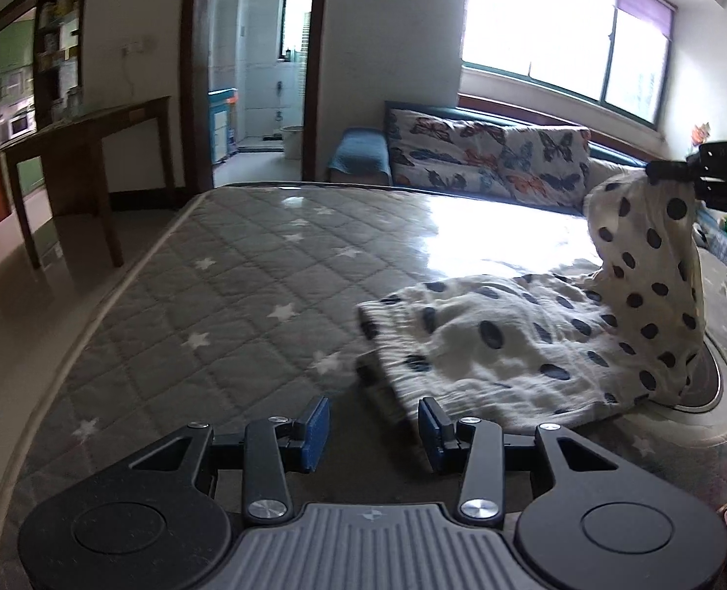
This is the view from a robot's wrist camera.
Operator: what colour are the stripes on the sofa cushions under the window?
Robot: No stripes, they have butterflies
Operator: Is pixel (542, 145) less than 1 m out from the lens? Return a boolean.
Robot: false
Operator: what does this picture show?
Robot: A polka-dot cloth on a grey quilted surface being lifted at one end by a black gripper, in a home with a sofa and window behind.
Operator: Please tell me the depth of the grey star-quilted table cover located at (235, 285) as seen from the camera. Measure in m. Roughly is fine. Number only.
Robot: 0.3
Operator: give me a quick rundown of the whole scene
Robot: A white cloth with dark polka dots lies on a grey quilted surface with a star pattern, and a black gripper at the right is holding part of it up. Two black gripper jaws with blue on one of them show at the bottom. Behind are a sofa with butterfly cushions under a bright window, a wooden table on the left and an open doorway.
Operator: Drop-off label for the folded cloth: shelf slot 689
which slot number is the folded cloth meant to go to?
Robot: Slot 689
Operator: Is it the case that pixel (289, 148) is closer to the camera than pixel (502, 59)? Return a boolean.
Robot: false
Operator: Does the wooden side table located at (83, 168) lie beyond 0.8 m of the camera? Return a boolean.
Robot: true
